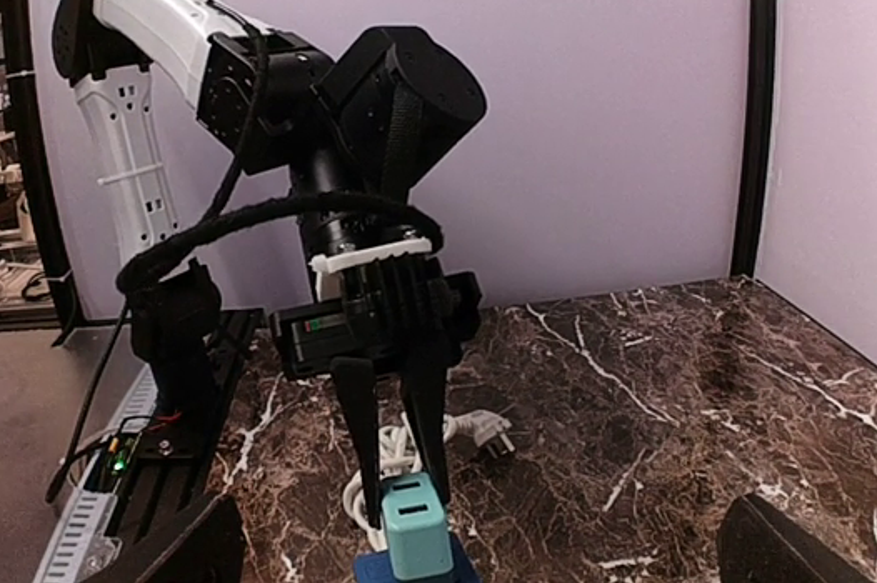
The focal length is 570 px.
1. Am I, at my fingertips, closer than 65 millimetres to the teal plug at x=414, y=513? Yes or no?
no
